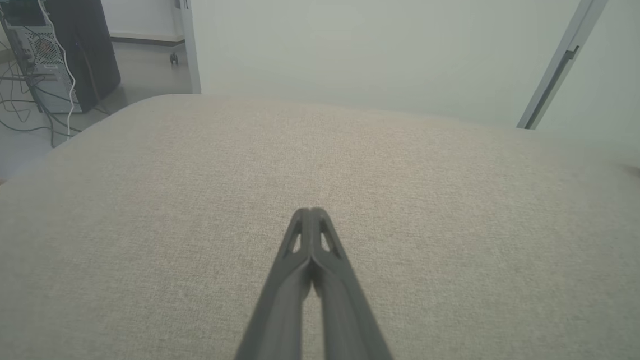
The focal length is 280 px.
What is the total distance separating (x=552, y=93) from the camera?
749mm

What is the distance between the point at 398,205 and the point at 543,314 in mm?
137

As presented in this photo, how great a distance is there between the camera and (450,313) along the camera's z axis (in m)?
0.200

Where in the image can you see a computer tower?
(52,55)

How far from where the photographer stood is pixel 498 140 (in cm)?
42.2

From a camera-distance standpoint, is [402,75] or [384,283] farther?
[402,75]

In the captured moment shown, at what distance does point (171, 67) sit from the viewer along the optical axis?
2.018 m

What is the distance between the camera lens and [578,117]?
789 mm

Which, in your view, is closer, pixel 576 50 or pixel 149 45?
pixel 576 50

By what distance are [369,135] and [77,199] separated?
0.338 metres

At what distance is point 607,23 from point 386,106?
56.7 cm

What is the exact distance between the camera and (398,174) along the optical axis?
31.2 cm

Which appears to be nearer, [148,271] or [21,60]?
[148,271]

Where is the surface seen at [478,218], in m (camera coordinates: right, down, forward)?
(0.152, 0.038, 0.267)

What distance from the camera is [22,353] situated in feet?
0.494

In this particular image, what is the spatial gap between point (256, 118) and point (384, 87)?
1.497 feet

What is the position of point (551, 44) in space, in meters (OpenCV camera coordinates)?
(0.582, -0.341, 0.675)

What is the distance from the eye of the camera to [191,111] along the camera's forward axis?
42.3 cm
